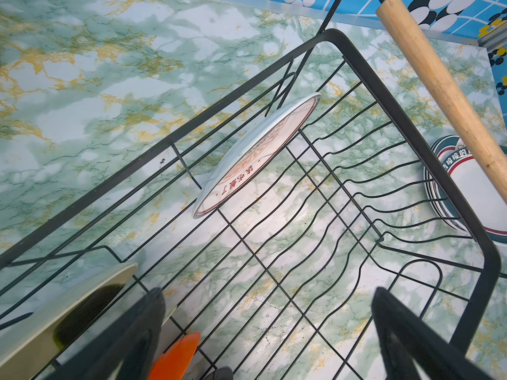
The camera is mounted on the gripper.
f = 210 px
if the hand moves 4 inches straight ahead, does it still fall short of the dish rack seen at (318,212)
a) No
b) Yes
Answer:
b
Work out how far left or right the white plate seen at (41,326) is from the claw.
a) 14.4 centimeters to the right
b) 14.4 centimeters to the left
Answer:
b
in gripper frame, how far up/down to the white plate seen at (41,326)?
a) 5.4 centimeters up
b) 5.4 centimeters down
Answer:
b
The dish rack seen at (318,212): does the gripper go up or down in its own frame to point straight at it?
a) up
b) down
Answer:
b
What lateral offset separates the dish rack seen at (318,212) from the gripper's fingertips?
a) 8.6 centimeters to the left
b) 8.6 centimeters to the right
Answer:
b
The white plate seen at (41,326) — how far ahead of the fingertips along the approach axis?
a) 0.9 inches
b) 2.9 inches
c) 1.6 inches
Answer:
a
